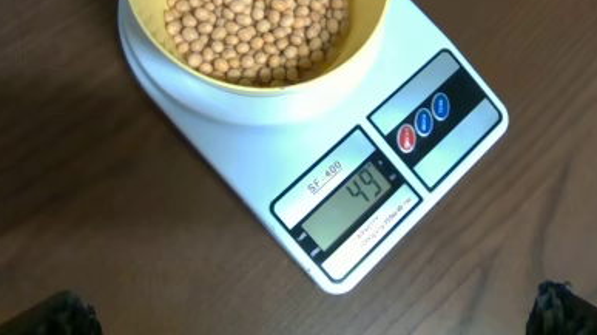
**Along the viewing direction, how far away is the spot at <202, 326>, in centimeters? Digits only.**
26.6

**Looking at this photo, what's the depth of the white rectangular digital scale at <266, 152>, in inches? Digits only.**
10.4

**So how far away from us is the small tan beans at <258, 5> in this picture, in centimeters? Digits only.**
25.1

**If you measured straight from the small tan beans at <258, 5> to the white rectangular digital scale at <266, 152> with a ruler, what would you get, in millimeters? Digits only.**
75

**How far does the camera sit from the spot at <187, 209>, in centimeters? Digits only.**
27.7

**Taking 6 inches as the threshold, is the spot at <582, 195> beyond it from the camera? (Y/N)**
Y.

